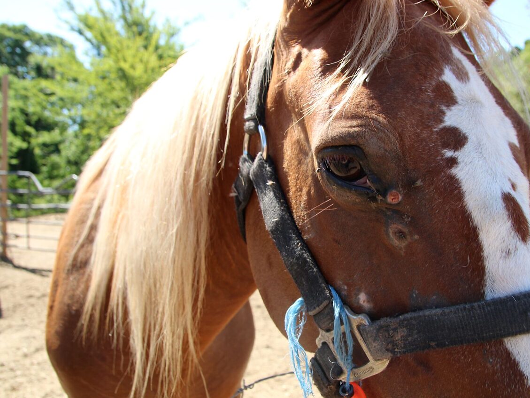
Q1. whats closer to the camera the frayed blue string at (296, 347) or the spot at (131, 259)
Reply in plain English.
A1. the frayed blue string at (296, 347)

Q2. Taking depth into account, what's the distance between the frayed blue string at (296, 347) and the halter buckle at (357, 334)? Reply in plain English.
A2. Close to 8.3 centimeters.

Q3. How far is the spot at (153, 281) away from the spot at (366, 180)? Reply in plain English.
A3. That's roughly 33.4 centimeters.

